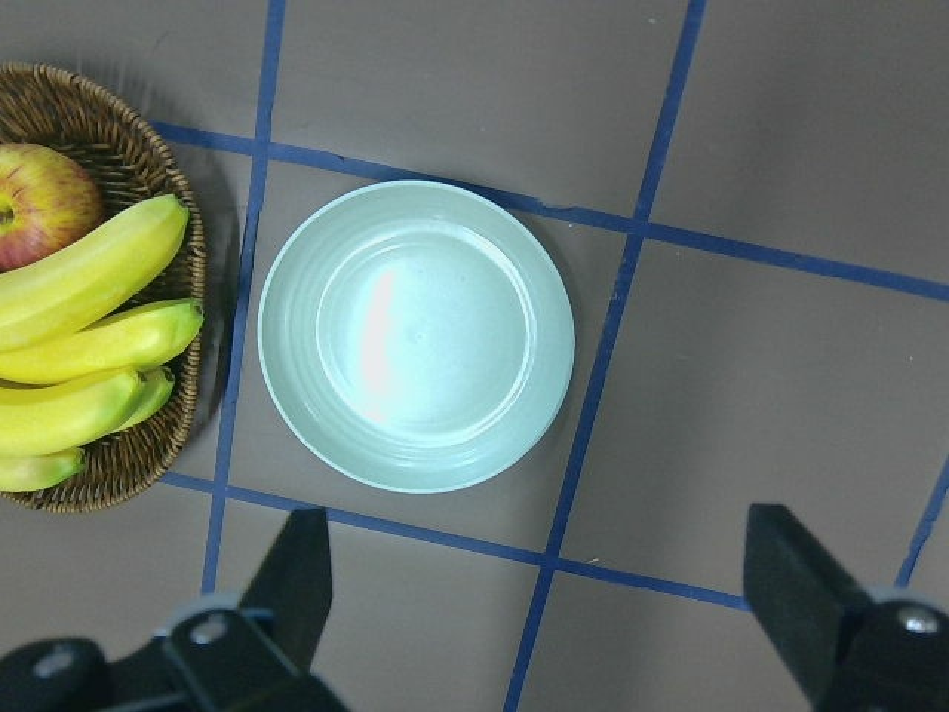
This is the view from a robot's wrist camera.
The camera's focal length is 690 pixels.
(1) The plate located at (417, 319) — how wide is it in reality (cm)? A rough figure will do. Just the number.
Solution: 20
